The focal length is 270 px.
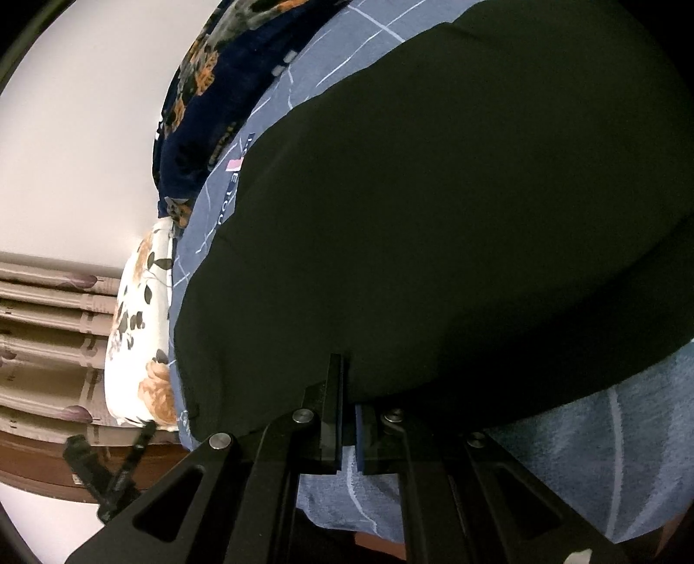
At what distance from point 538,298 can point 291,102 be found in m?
0.285

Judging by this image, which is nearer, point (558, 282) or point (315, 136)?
point (558, 282)

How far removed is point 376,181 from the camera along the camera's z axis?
12.0 centimetres

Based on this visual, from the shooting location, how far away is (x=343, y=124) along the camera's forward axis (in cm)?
13.4

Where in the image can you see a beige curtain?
(47, 329)

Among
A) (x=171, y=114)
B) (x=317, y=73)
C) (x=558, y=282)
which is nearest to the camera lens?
(x=558, y=282)

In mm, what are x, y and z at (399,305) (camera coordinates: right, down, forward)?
(22, 4, 108)

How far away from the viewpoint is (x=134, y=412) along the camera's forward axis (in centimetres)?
52.9

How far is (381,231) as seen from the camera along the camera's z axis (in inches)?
4.62

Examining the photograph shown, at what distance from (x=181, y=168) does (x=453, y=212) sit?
500 mm

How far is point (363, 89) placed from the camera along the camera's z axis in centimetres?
12.6

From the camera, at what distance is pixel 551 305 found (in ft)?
0.225

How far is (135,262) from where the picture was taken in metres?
0.664

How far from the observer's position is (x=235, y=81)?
0.879 ft

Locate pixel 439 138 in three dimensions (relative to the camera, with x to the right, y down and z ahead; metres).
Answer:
(0.041, -0.069, 0.099)

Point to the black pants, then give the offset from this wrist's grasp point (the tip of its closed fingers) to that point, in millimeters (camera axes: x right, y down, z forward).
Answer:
(433,217), offset (34, -68, -28)

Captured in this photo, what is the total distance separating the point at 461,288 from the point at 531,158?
59 mm

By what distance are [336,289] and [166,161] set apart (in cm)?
50.0

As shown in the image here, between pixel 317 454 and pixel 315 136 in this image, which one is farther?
pixel 315 136
